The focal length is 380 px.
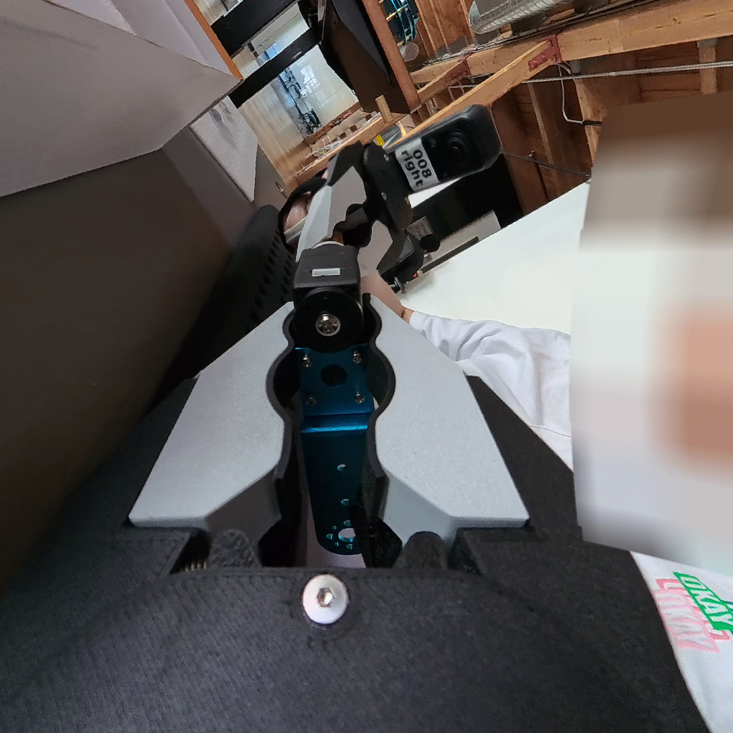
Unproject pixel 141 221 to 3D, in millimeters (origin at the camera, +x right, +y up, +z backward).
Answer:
(-137, 90, -213)

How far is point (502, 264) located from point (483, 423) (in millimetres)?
4153

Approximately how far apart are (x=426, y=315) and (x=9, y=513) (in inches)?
19.42

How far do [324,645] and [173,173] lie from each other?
1.109 ft

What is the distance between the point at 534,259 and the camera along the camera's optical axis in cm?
366.8

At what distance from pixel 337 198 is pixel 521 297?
350.1 centimetres

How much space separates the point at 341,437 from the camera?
11.9 centimetres

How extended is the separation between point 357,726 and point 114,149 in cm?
25.7

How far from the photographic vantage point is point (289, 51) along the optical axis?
1561 mm

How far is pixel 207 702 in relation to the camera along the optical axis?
0.144 ft

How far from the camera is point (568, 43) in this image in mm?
3132

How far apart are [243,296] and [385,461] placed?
206 mm

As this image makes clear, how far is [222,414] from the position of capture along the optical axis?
83mm

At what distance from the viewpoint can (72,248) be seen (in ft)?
0.51

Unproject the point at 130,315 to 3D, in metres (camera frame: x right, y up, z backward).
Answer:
(-0.113, 0.025, -0.171)

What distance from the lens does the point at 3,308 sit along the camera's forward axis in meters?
0.12

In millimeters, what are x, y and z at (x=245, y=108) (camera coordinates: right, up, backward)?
(-1590, 3424, -4590)

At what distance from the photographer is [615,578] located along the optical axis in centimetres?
6.2
